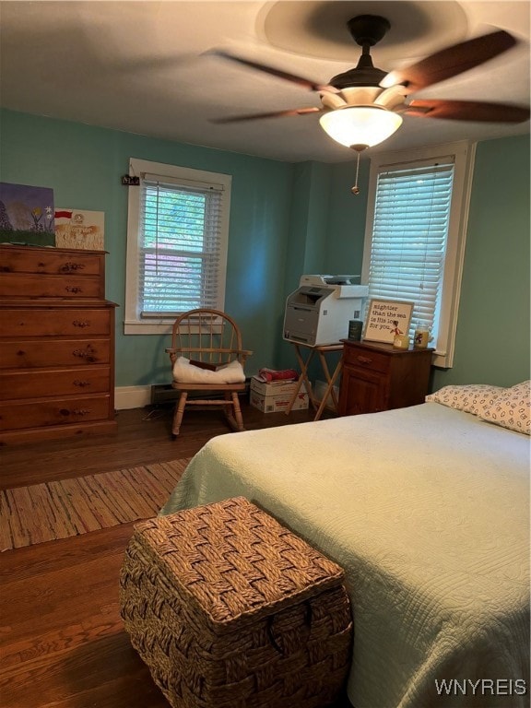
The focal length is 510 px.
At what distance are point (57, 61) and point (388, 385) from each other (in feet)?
8.69

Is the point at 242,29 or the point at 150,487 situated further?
the point at 150,487

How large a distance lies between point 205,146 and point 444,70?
2.75m

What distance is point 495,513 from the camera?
1677 mm

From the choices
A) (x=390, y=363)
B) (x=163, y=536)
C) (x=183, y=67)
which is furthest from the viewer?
(x=390, y=363)

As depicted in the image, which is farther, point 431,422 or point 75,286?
point 75,286

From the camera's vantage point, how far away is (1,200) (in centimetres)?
355

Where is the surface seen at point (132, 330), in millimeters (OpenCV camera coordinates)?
(-1100, -194, 4242)

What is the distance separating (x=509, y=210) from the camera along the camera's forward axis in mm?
3295

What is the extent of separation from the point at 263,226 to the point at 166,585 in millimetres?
3785

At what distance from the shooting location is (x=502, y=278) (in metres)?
3.35

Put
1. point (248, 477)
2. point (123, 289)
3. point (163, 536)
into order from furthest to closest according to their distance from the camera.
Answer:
point (123, 289) > point (248, 477) > point (163, 536)

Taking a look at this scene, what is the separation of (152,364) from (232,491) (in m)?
2.61

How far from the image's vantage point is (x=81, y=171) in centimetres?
384

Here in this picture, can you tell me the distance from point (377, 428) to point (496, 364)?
4.51 ft

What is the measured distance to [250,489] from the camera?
1870 mm

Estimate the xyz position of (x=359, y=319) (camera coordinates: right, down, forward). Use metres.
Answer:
(0.78, -0.29, 4.27)

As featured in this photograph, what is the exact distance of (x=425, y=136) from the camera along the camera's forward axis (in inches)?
135

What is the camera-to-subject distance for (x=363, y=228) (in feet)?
14.3

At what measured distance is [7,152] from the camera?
357 centimetres

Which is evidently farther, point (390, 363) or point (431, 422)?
point (390, 363)

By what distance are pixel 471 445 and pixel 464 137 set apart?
2163 millimetres

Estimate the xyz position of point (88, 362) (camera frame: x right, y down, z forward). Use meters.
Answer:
(-1.25, 0.06, 3.63)
